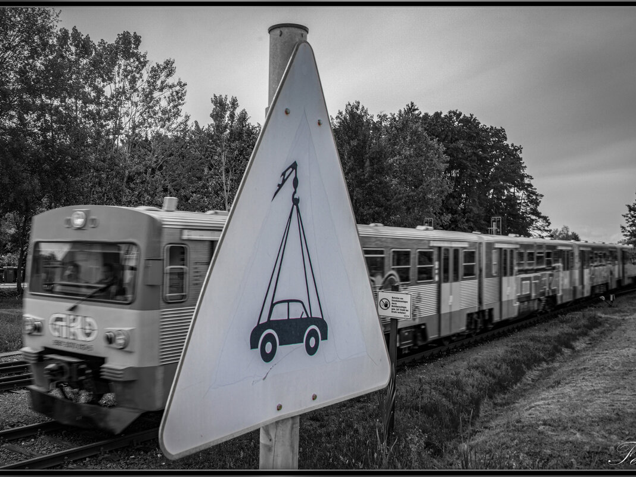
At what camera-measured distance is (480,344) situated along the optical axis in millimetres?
12997

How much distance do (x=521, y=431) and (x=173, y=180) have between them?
63.0 ft

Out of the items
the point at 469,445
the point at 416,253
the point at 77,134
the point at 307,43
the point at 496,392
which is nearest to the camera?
the point at 307,43

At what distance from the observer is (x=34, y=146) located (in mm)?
14836

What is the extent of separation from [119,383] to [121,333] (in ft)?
1.86

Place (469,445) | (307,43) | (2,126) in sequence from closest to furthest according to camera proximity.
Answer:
(307,43) < (469,445) < (2,126)

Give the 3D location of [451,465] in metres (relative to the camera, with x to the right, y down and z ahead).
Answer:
(1.35, 2.29, 4.87)

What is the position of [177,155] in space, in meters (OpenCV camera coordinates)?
(-6.31, -3.72, 21.65)

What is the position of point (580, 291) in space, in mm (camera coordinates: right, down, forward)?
(11059, 2216, 20371)

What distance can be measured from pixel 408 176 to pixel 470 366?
16.3m

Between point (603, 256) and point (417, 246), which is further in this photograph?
point (603, 256)

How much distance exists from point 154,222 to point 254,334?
463cm

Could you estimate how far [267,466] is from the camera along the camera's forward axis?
173 cm

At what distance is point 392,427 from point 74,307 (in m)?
4.11

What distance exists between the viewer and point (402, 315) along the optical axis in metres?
5.55

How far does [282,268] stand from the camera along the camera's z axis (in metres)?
1.51

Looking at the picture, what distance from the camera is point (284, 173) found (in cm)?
152

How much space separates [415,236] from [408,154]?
50.7 feet

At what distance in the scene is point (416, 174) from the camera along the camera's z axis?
2534 centimetres

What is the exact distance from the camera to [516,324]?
1575cm

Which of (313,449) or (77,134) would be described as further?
(77,134)

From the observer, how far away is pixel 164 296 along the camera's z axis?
576cm

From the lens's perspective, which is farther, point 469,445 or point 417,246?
point 417,246
